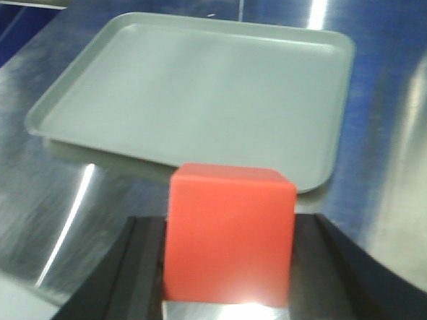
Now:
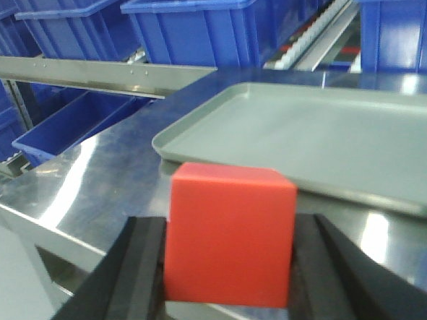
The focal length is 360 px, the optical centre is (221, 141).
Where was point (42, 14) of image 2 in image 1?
out of view
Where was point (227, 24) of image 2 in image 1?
out of view
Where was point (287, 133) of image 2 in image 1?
[179, 90]
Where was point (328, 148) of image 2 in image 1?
[219, 109]
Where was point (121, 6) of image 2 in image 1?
out of view
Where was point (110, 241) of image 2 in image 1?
[2, 257]
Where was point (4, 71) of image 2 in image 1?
out of view
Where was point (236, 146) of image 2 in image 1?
[126, 114]
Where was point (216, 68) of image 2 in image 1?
out of view
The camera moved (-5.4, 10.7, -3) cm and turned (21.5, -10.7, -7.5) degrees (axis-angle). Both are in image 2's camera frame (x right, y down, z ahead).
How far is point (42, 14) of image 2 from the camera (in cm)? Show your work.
Same point in image 1: out of view, so can't triangulate
Depth ≈ 96.4 cm
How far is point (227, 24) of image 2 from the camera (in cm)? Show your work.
Same point in image 1: out of view, so can't triangulate
Depth ≈ 71.1 cm
